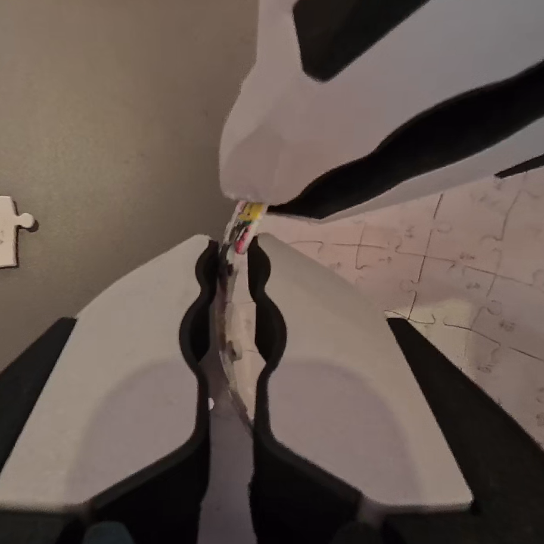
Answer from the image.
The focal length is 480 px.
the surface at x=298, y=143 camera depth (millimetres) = 88
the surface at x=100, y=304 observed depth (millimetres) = 96
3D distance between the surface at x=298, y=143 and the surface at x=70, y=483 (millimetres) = 66
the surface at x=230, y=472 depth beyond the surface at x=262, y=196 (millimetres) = 88
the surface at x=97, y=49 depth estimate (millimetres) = 192
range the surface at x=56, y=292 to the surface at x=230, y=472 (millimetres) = 102
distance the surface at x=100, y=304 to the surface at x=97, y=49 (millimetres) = 142
